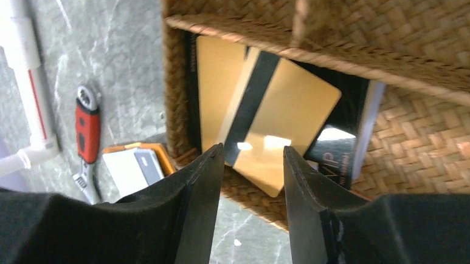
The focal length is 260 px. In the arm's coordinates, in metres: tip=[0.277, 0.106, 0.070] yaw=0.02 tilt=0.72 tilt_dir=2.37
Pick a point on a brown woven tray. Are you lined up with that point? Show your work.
Brown woven tray: at (412, 30)
Spot straight below the gripper: (266, 139)
Offset right in the picture: about 0.065 m
Offset up in the picture: about 0.064 m
Picture right, in the arm's axes = (cos(yaw), sin(yaw)) = (cos(0.02), sin(0.02)) = (1.000, 0.020)
Picture up, in the arm's axes = (-sin(yaw), cos(yaw)) = (-0.020, 1.000)
Move = offset right * picture right + offset up * picture up = 0.065 * (1.000, 0.020) + 0.064 * (-0.020, 1.000) = (0.064, 0.065) m
Target = tip + move = (0.277, 0.106) + (0.064, 0.065) = (0.341, 0.171) m
Distance to move = sqrt(0.064^2 + 0.065^2) = 0.091 m
Lined up (within 0.02 m)? 0.091 >= 0.02, so no
